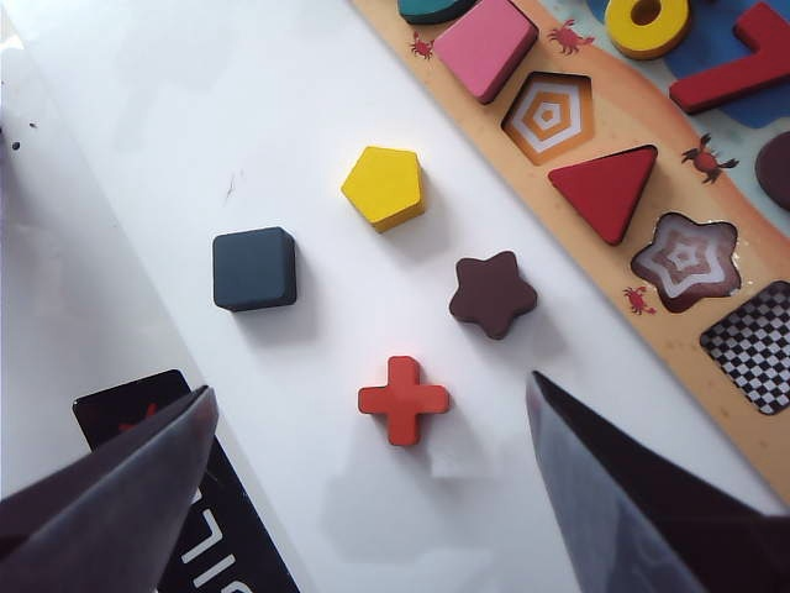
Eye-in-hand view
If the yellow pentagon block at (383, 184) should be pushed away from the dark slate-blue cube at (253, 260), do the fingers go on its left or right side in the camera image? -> left
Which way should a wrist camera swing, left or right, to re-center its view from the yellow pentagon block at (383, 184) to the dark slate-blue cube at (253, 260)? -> left
